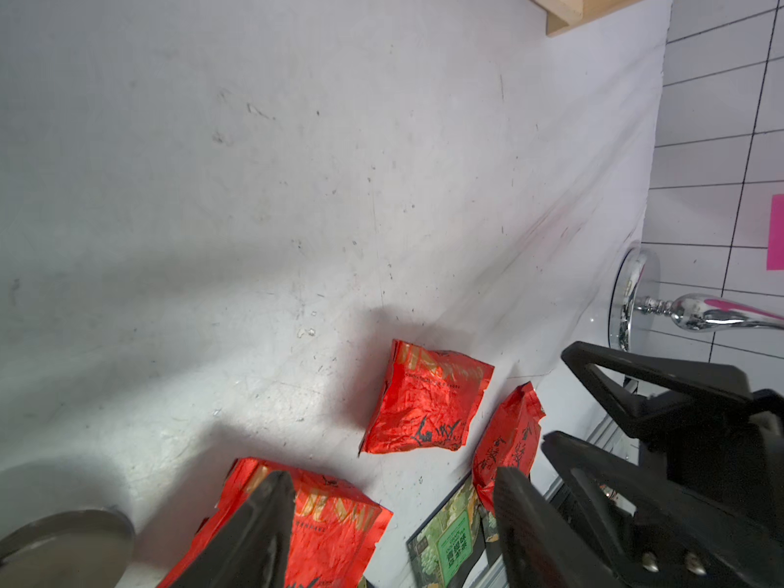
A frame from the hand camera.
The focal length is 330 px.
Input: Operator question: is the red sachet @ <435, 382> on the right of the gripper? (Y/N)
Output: Y
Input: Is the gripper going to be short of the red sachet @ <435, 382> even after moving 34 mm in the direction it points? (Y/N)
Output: Y
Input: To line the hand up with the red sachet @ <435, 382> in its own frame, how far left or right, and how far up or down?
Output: 26 mm right / 28 mm down
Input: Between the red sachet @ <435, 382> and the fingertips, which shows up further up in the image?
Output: the red sachet @ <435, 382>
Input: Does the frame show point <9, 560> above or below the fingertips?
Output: below
